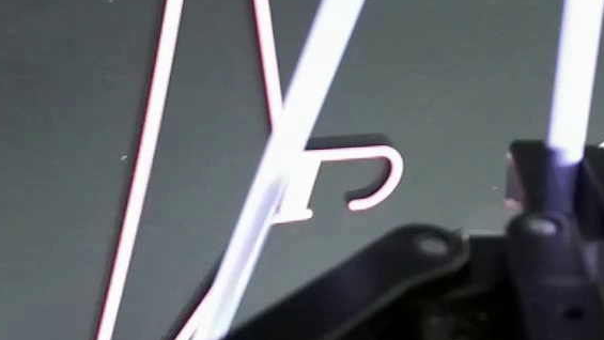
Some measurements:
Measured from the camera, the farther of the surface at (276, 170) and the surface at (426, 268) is the surface at (276, 170).
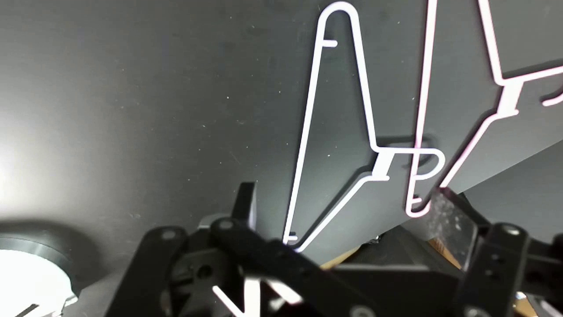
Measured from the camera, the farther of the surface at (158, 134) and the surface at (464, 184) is the surface at (464, 184).
